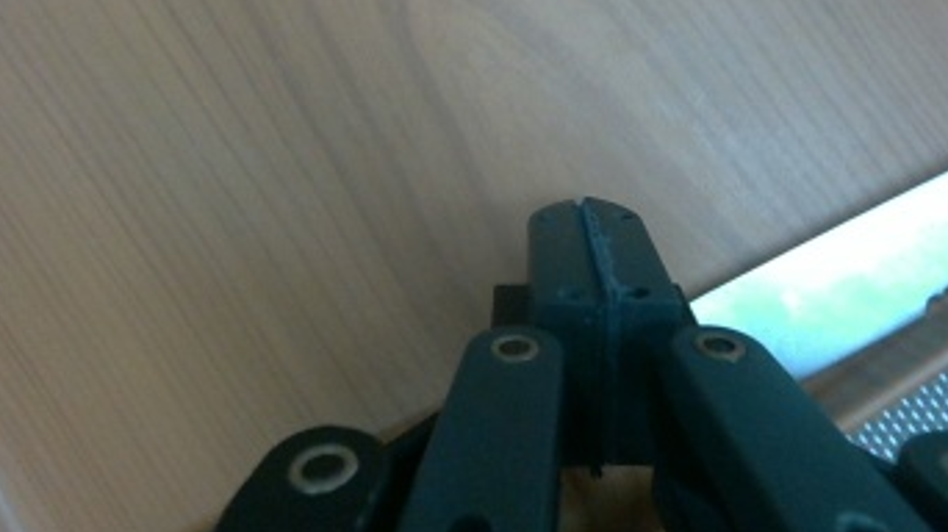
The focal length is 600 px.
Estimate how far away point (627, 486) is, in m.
0.090
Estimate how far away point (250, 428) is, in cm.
12.2
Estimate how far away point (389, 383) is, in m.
0.118
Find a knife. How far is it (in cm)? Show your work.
Pixel: (849, 286)
Edges: (898, 195), (944, 287)
Size in the image = √((944 - 898)² + (287 - 195)²) = 103 px
Physical size ≈ 1.7 cm
Depth = focal length × physical size / size in the image = 600 × 1.7 / 103 = 9.9 cm
